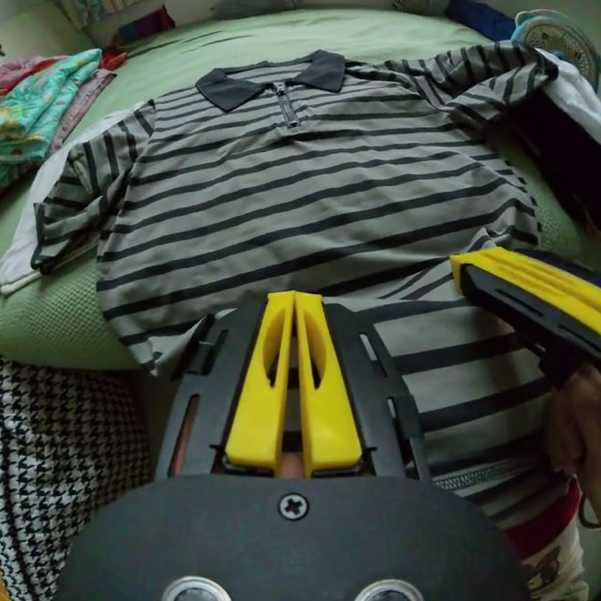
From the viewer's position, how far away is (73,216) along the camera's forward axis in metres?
0.289

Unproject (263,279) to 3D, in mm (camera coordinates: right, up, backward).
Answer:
(-39, 22, -271)

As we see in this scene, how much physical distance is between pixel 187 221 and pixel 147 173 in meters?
0.121

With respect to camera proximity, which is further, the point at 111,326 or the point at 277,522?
the point at 111,326

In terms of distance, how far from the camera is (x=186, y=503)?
0.044 meters

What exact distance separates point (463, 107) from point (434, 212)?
0.235 meters

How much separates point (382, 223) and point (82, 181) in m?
0.437

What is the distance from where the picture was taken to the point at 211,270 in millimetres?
278

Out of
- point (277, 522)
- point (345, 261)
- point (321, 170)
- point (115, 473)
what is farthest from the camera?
point (115, 473)

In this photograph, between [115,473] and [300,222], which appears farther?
[115,473]

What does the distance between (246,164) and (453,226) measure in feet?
0.894

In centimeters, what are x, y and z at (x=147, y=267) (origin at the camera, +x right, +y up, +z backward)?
(-18.4, 4.1, -27.8)

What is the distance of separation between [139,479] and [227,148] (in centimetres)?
85.9

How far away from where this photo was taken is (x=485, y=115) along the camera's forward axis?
0.277m

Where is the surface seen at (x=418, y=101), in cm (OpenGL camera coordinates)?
(20.3, 34.1, -34.1)

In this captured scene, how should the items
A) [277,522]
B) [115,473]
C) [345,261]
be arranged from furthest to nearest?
[115,473]
[345,261]
[277,522]

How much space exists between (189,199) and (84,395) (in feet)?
1.672

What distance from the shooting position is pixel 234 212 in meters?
0.294

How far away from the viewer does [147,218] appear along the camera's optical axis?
0.299 meters

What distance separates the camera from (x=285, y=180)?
0.987 feet

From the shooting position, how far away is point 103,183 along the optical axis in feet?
1.001

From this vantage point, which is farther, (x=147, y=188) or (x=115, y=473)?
(x=115, y=473)

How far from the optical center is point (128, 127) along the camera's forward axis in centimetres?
35.0
